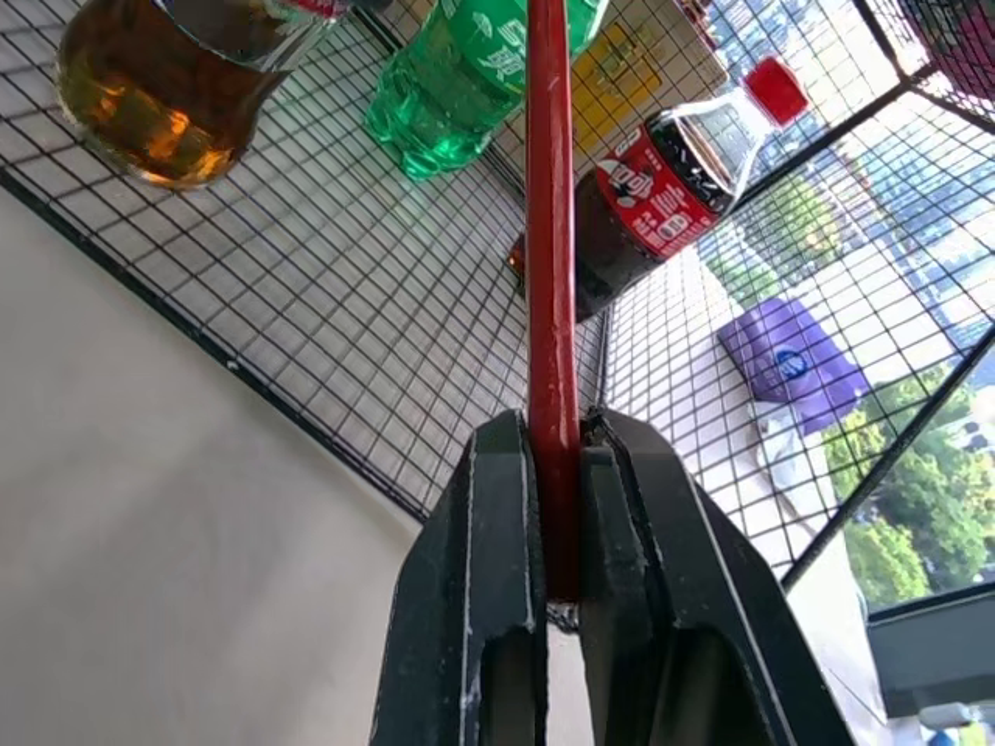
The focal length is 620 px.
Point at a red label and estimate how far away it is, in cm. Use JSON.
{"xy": [647, 195], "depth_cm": 27.9}
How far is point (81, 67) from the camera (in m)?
0.174
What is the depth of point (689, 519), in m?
0.068
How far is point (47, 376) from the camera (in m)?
0.144
